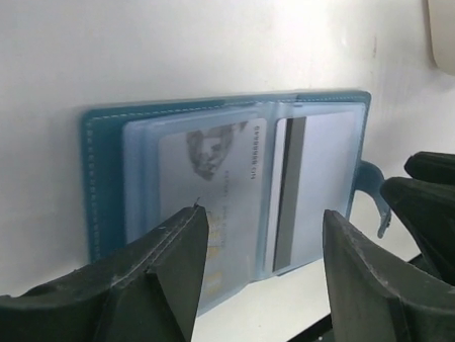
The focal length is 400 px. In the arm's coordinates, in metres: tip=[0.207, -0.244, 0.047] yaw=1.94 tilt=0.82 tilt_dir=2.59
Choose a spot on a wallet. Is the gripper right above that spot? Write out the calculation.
Wallet: pixel (267, 161)
Spot straight below the gripper: (222, 183)
Error right in the picture ≈ 0.027 m
Error up in the picture ≈ 0.003 m
Picture right, in the arm's axes = (cos(yaw), sin(yaw)) = (cos(1.94), sin(1.94)) = (-0.361, 0.933)
Picture up, in the arm's axes = (-sin(yaw), cos(yaw)) = (-0.933, -0.361)
Move = error right * picture right + error up * picture up = 0.027 * (-0.361, 0.933) + 0.003 * (-0.933, -0.361) = (-0.013, 0.024) m
New position = tip + move = (0.207, -0.244) + (-0.013, 0.024) = (0.194, -0.220) m
Length of the move = sqrt((-0.013)^2 + 0.024^2) = 0.027 m
Lined up (within 0.02 m)? 0.027 >= 0.02, so no
